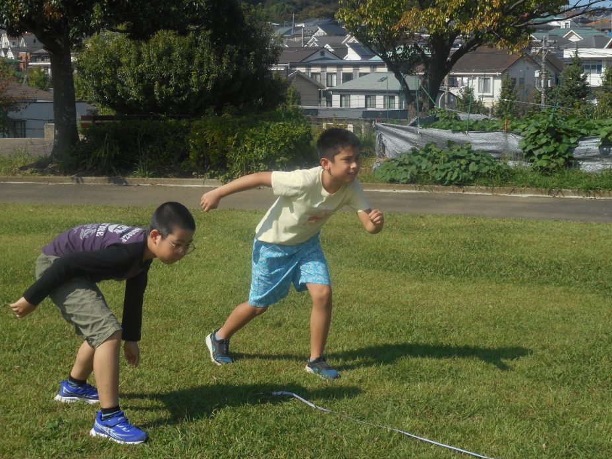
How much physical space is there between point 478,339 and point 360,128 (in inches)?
528

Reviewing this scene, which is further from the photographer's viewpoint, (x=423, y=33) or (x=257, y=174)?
(x=423, y=33)

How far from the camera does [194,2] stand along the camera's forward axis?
15.3 m

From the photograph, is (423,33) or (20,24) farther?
(423,33)

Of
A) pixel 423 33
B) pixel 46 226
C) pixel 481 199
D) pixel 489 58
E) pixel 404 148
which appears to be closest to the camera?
pixel 46 226

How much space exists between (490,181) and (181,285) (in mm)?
8359

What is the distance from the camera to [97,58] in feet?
64.9

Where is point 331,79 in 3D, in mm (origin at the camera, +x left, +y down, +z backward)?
(-2554, -14947, -76072)

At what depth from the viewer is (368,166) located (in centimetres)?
1591

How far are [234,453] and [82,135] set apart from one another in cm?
1765

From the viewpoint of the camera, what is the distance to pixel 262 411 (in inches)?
164

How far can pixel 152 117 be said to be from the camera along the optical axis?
57.3ft

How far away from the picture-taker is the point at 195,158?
15.2 metres

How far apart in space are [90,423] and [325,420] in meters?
1.23

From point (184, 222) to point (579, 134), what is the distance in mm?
12286

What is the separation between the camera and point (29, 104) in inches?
1624

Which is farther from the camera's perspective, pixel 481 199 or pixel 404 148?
pixel 404 148

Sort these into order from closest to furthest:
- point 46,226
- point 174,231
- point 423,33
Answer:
1. point 174,231
2. point 46,226
3. point 423,33

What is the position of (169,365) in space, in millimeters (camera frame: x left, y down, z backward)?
(875, 875, -4893)

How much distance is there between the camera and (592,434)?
396 centimetres

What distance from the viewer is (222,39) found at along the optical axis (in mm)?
19884

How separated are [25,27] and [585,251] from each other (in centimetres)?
1132

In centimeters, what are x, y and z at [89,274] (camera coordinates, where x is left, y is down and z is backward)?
(106, 22, -372)
